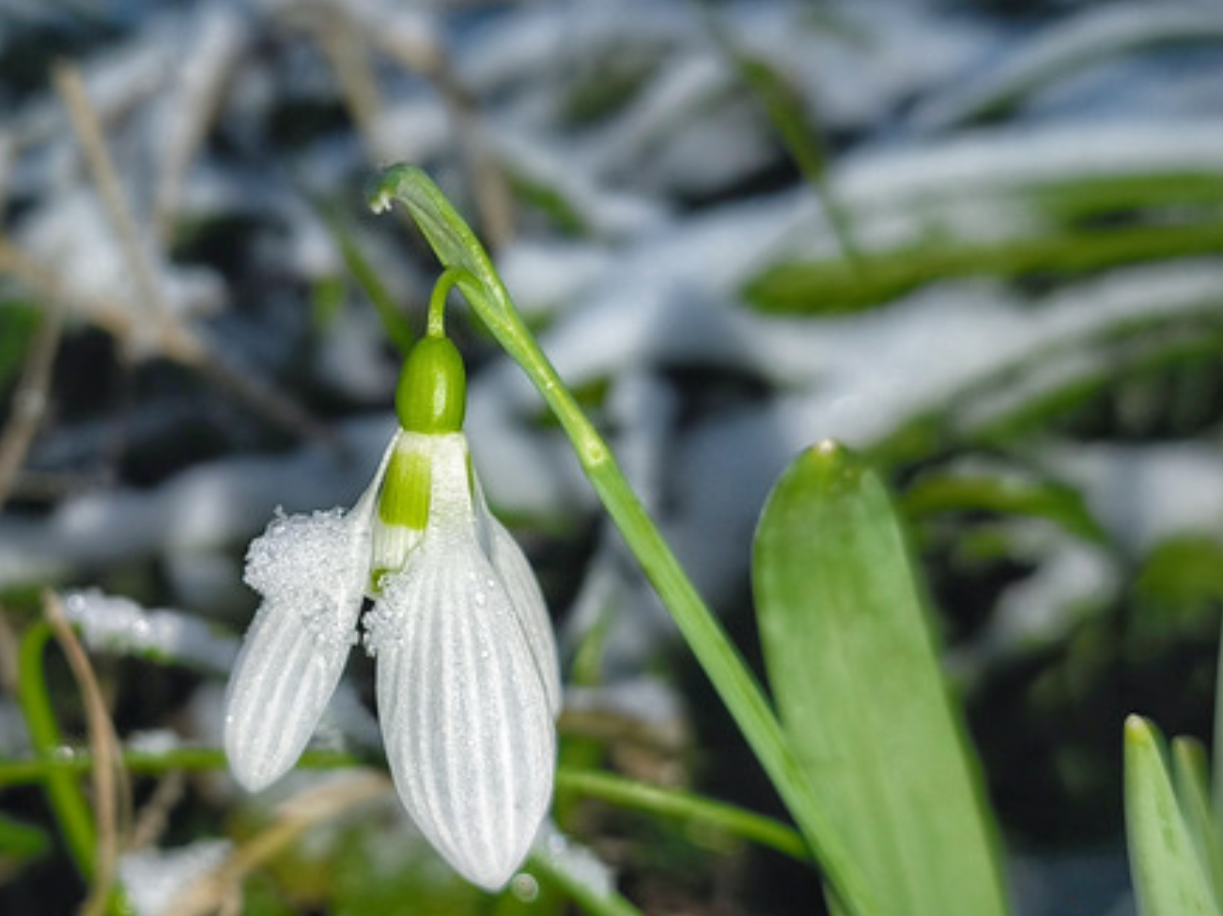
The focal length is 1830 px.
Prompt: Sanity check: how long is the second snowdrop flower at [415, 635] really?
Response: Roughly 0.029m.

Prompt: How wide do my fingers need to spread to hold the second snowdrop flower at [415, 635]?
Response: Roughly 0.017m.

